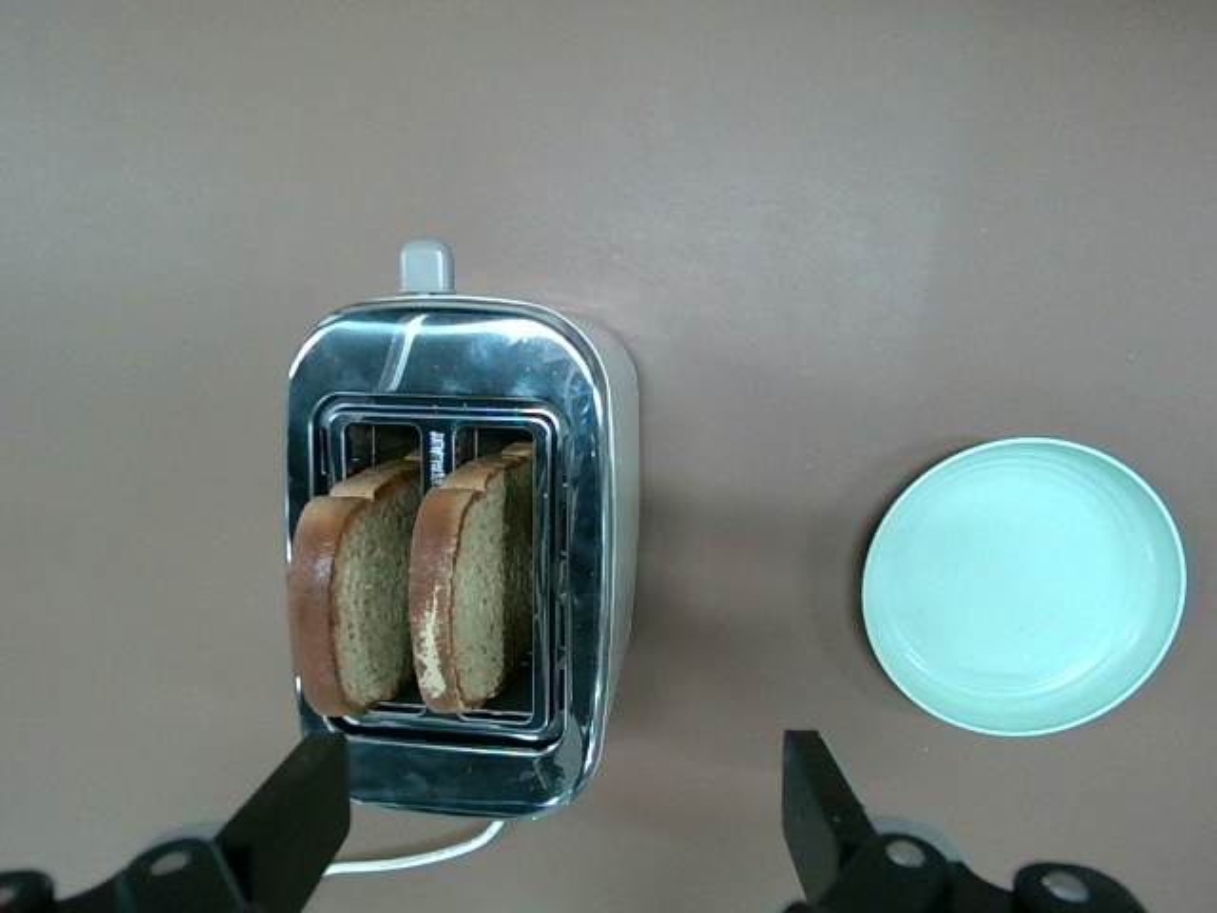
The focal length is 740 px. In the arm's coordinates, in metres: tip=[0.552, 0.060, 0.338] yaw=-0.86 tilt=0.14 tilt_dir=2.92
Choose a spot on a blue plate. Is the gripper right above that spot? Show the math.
Blue plate: pixel (1023, 579)
Where the gripper would land: (658, 467)
Gap right in the image ≈ 0.242 m
Gap up in the image ≈ -0.075 m
Image right, in the arm's axes = (cos(yaw), sin(yaw)) = (cos(-0.86), sin(-0.86)) = (0.652, -0.758)
Image up, in the arm's axes = (-sin(yaw), cos(yaw)) = (0.758, 0.652)
Move = gap right × image right + gap up × image up = 0.242 × (0.652, -0.758) + (-0.075) × (0.758, 0.652) = (0.101, -0.232) m
Goal = tip + move = (0.552, 0.060) + (0.101, -0.232) = (0.653, -0.172) m
Distance to move = √(0.101² + (-0.232)²) = 0.253 m
Lined up (within 0.02 m)? 0.253 ≥ 0.02, so no
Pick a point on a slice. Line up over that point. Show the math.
Slice: pixel (348, 581)
Where the gripper would land: (658, 467)
Gap right in the image ≈ -0.116 m
Gap up in the image ≈ -0.008 m
Image right, in the arm's axes = (cos(yaw), sin(yaw)) = (cos(-0.86), sin(-0.86)) = (0.652, -0.758)
Image up, in the arm's axes = (-sin(yaw), cos(yaw)) = (0.758, 0.652)
Move = gap right × image right + gap up × image up = -0.116 × (0.652, -0.758) + (-0.008) × (0.758, 0.652) = (-0.082, 0.083) m
Goal = tip + move = (0.552, 0.060) + (-0.082, 0.083) = (0.470, 0.143) m
Distance to move = √((-0.082)² + 0.083²) = 0.117 m
Lined up to begin with (within 0.02 m)? 0.117 ≥ 0.02, so no
